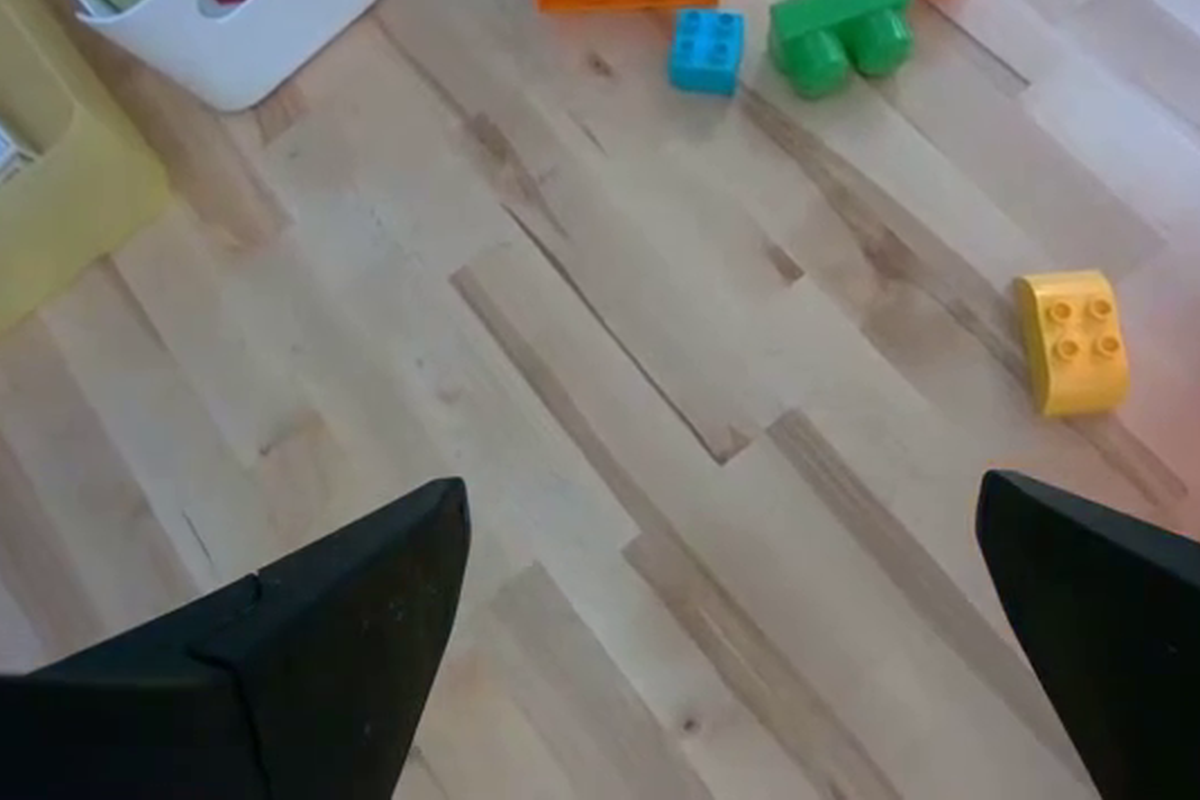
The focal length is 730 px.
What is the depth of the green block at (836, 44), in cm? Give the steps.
Real span ≈ 6.5 cm
Edge pixels: (769, 44), (911, 44)
Span in the image = 911 - 769 = 142 px
Depth = focal length * real span / span in the image = 730 * 6.5 / 142 = 33.4 cm
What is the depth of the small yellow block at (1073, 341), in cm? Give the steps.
Real span ≈ 5.9 cm
Edge pixels: (1061, 272), (1086, 411)
Span in the image = sqrt((1086 - 1061)^2 + (411 - 272)^2) = 141 px
Depth = focal length * real span / span in the image = 730 * 5.9 / 141 = 30.5 cm
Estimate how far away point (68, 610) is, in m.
0.34
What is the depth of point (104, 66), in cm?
40.7
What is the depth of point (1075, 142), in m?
0.34
